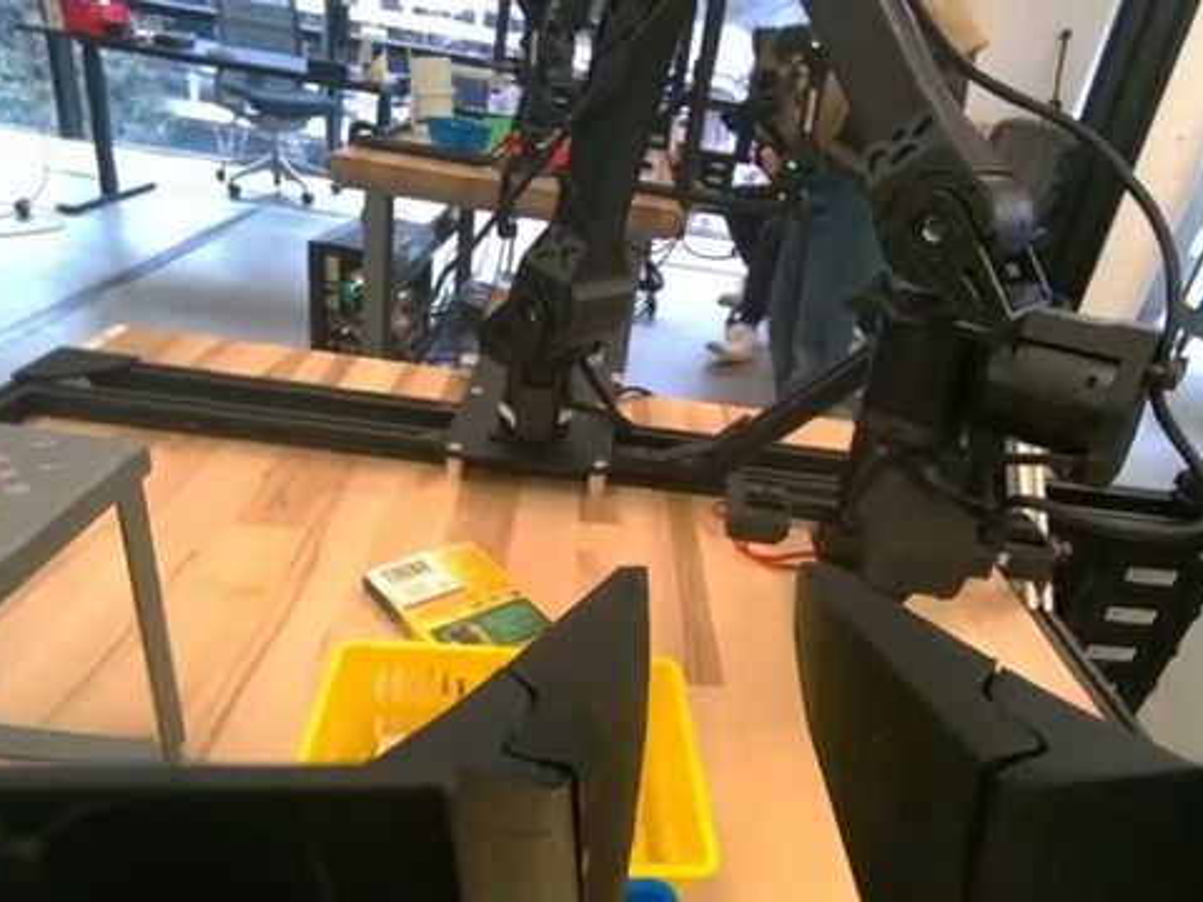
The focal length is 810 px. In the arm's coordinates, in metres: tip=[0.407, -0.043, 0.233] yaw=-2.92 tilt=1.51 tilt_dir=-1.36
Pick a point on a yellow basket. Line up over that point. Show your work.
Yellow basket: pixel (392, 680)
Going straight down, the gripper lands: below the image
Error right in the image ≈ -0.103 m
Error up in the image ≈ 0.198 m
Image right, in the arm's axes = (cos(yaw), sin(yaw)) = (cos(-2.92), sin(-2.92)) = (-0.976, -0.220)
Image up, in the arm's axes = (-sin(yaw), cos(yaw)) = (0.220, -0.976)
Move = error right × image right + error up × image up = -0.103 × (-0.976, -0.220) + 0.198 × (0.220, -0.976) = (0.144, -0.171) m
Target = tip + move = (0.407, -0.043) + (0.144, -0.171) = (0.551, -0.214) m
Distance to move = √(0.144² + (-0.171)²) = 0.224 m
Lined up already (within 0.02 m)? 0.224 ≥ 0.02, so no
